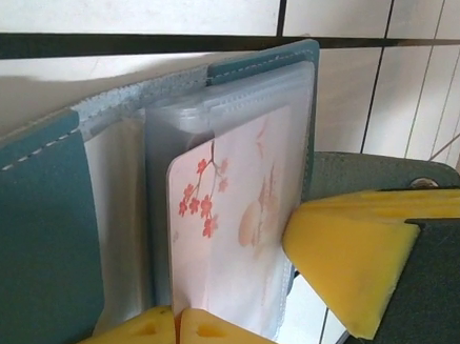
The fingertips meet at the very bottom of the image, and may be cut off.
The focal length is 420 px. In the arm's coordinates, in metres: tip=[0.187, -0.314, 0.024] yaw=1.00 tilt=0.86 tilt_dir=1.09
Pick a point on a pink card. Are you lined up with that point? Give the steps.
Pink card: pixel (234, 195)
Spot straight below the gripper: (136, 305)
Offset right in the image ≈ 0.022 m
Offset up in the image ≈ 0.026 m
Image right, in the arm's axes = (cos(yaw), sin(yaw)) = (cos(1.00), sin(1.00)) = (0.540, 0.841)
Image up, in the arm's axes = (-sin(yaw), cos(yaw)) = (-0.841, 0.540)
Move = offset right · image right + offset up · image up = 0.022 · (0.540, 0.841) + 0.026 · (-0.841, 0.540) = (-0.010, 0.033) m
New position = tip + move = (0.187, -0.314) + (-0.010, 0.033) = (0.177, -0.281) m
Distance to move = √((-0.010)² + 0.033²) = 0.034 m
Lined up (within 0.02 m)? 0.034 ≥ 0.02, so no
